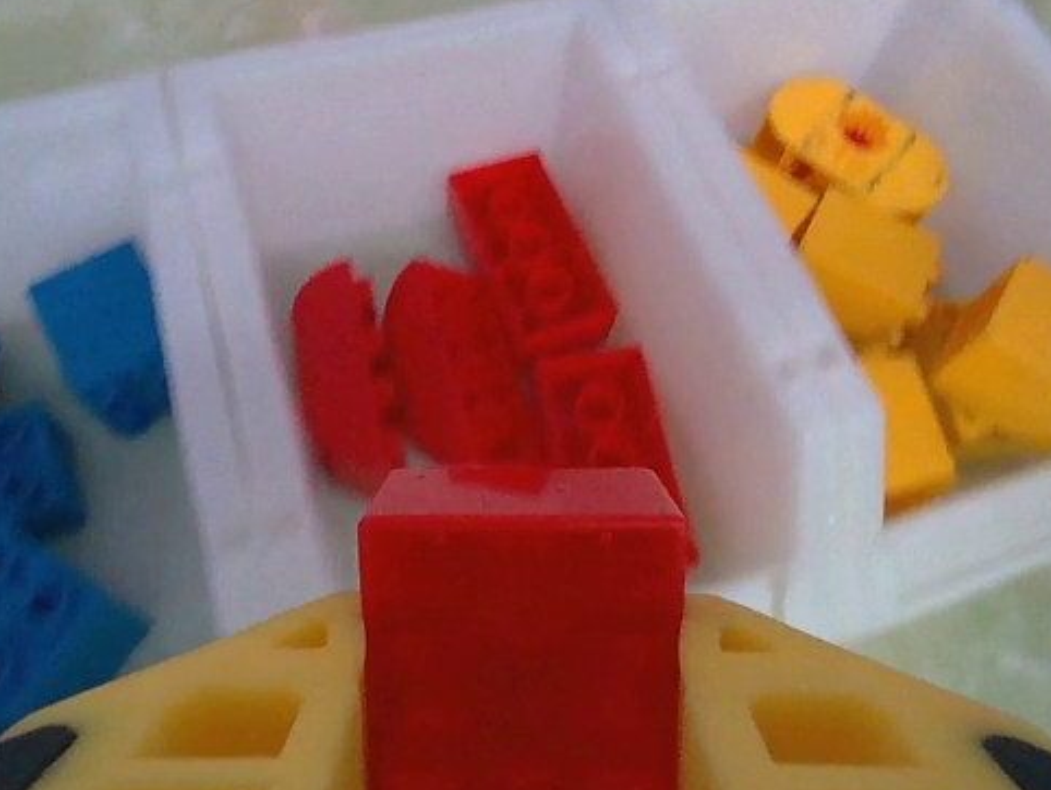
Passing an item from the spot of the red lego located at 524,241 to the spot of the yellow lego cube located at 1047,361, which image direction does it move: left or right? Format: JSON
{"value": "right"}
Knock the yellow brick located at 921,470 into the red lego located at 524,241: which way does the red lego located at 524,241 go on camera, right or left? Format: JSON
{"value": "left"}
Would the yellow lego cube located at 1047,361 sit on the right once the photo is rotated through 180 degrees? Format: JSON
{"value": "no"}
